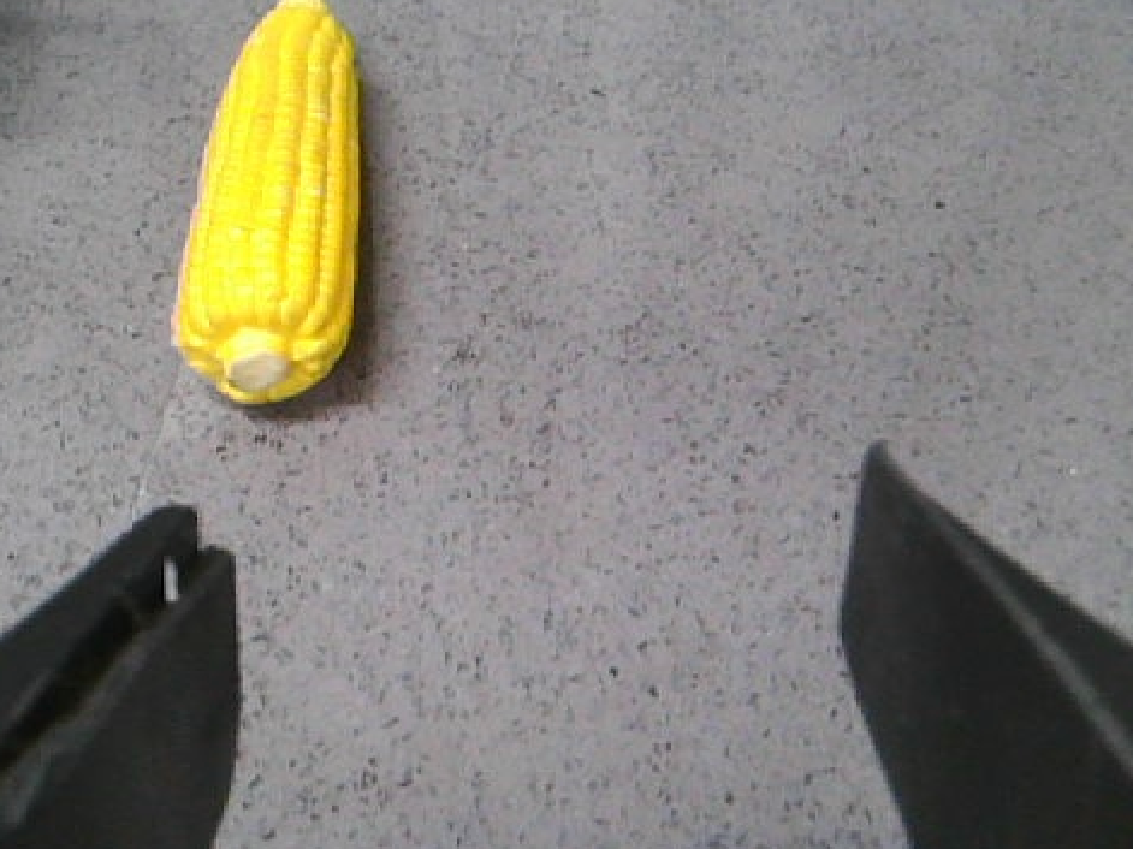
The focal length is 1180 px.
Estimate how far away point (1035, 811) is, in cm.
7.8
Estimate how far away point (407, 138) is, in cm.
42.4
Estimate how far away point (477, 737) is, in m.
0.274
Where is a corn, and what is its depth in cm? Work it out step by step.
Location: (268, 272)
Edges: (201, 180), (357, 210)
Span in the image = sqrt((357 - 201)^2 + (210 - 180)^2) = 159 px
Actual span ≈ 4.6 cm
Depth = focal length * actual span / span in the image = 1180 * 4.6 / 159 = 34.1 cm
